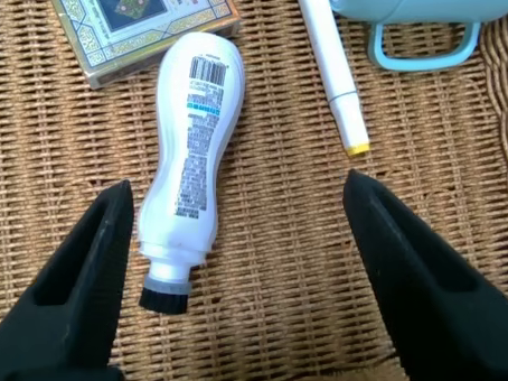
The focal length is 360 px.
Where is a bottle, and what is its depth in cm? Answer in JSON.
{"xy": [188, 157], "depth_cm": 18.9}
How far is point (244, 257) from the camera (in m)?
0.223
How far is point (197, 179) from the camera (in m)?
0.190
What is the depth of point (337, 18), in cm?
24.3
